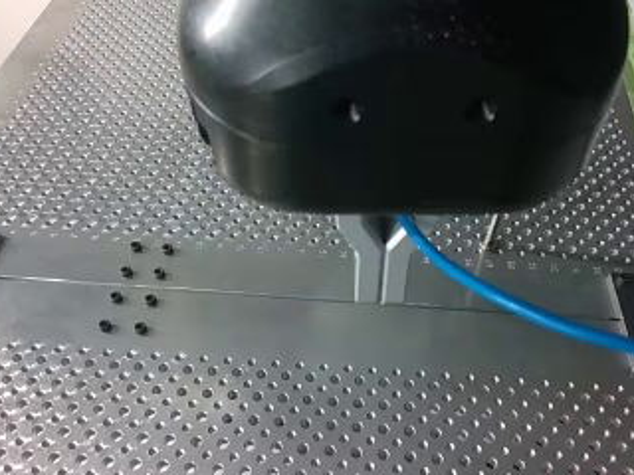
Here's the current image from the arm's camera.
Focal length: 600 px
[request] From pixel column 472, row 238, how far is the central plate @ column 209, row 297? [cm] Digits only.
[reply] 26.0
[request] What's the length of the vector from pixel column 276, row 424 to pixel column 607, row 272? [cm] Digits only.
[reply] 33.9
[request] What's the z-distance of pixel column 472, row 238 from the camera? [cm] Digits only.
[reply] 58.9
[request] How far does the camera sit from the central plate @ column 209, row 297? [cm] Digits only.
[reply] 54.1
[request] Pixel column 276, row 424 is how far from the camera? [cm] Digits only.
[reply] 46.3
